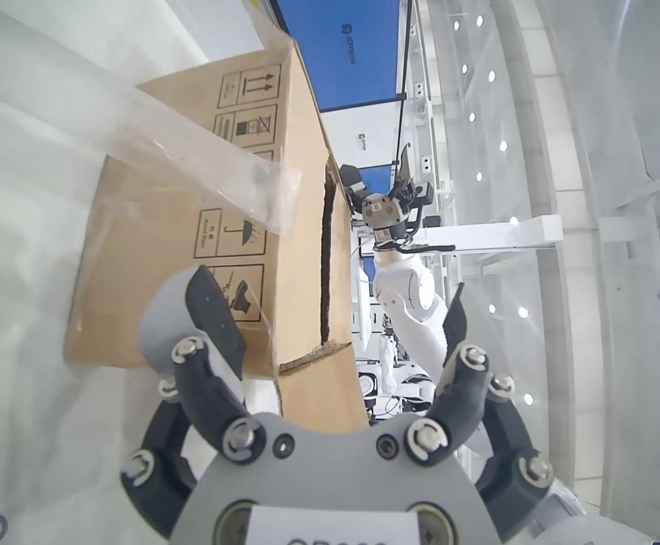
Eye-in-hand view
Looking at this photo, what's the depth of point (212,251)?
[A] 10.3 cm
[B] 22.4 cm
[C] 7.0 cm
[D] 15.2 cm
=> [D]
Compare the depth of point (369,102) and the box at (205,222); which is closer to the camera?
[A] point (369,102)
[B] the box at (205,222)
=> [B]
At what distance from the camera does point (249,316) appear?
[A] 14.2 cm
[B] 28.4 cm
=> [A]
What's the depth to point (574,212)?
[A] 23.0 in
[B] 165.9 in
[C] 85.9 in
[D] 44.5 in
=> [B]
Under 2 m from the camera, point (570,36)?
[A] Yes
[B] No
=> [B]
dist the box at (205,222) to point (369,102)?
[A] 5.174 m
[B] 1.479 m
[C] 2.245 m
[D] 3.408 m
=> [D]
